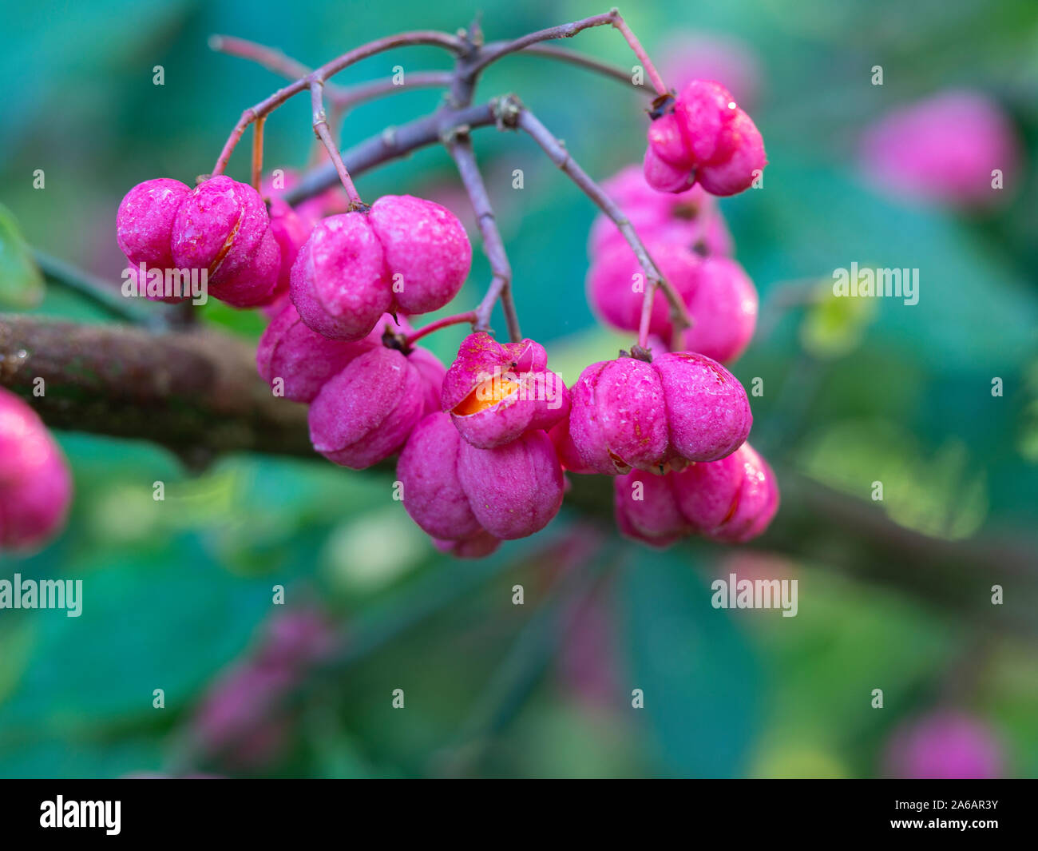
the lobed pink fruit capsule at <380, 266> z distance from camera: 114 mm
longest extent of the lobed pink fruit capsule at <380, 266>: 13 mm
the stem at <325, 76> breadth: 1 mm
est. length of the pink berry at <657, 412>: 13 mm
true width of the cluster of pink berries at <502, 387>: 47 mm
